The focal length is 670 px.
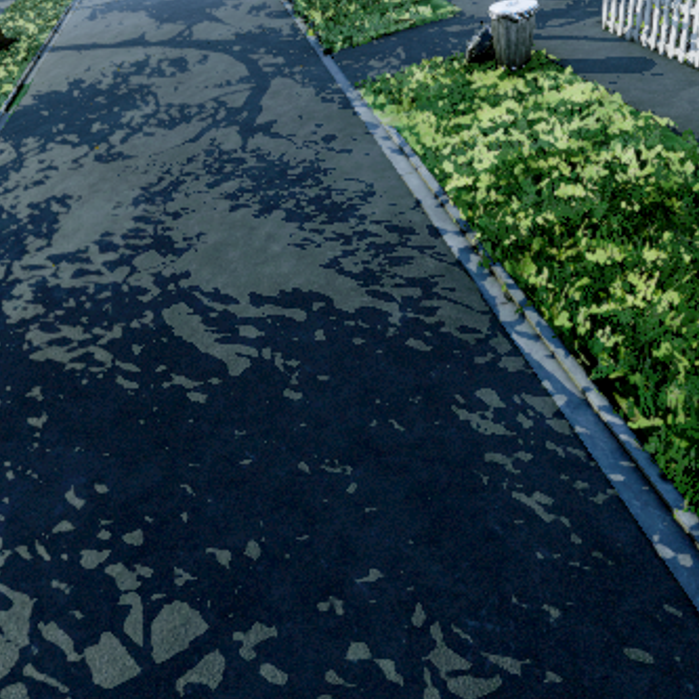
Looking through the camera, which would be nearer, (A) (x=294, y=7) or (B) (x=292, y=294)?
(B) (x=292, y=294)

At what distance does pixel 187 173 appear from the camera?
30.5 ft

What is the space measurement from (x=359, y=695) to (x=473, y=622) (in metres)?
0.77

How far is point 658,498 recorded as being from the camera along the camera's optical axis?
4.89 metres

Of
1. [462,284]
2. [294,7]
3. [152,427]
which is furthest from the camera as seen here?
[294,7]

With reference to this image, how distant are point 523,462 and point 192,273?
13.0 ft

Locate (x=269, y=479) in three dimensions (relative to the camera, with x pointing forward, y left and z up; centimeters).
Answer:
(517, 63, -93)

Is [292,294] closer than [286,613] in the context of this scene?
No

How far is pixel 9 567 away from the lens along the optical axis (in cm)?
476

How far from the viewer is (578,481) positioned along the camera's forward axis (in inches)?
197

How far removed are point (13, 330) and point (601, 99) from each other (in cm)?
781

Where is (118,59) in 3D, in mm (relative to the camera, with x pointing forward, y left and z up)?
(14601, 5516, 6944)

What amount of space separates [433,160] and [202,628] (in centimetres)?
613

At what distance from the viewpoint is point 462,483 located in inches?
198

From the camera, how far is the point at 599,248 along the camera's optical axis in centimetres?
666

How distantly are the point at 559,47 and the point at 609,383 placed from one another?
723 cm

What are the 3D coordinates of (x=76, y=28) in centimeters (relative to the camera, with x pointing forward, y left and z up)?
(1815, 827, 976)

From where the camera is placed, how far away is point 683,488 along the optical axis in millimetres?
4868

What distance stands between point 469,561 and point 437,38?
1018 cm

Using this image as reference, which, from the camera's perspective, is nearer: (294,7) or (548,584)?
(548,584)

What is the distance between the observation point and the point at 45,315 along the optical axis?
700 centimetres

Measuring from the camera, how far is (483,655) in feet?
13.8

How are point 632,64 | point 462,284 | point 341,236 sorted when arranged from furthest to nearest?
1. point 632,64
2. point 341,236
3. point 462,284
